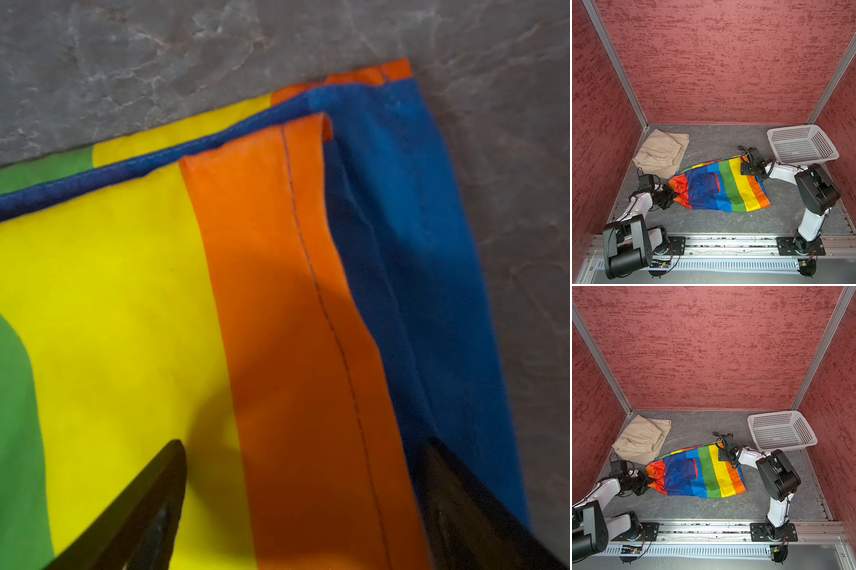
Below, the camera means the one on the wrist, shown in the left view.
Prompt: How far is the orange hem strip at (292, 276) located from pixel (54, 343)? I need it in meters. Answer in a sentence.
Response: The straight-line distance between the orange hem strip at (292, 276) and pixel (54, 343) is 0.076 m.

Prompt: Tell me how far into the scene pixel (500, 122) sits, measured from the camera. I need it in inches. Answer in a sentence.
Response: Pixel (500, 122) sits 3.8 in from the camera.

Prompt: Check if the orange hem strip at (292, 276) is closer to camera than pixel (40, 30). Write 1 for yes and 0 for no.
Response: 1

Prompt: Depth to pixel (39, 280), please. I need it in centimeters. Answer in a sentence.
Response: Relative to the camera, pixel (39, 280) sits at a depth of 9.8 cm.

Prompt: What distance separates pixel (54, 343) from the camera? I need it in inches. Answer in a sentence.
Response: From where the picture was taken, pixel (54, 343) is about 3.9 in away.

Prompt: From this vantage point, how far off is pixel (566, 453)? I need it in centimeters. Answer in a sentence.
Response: Pixel (566, 453) lies at roughly 9.1 cm from the camera.

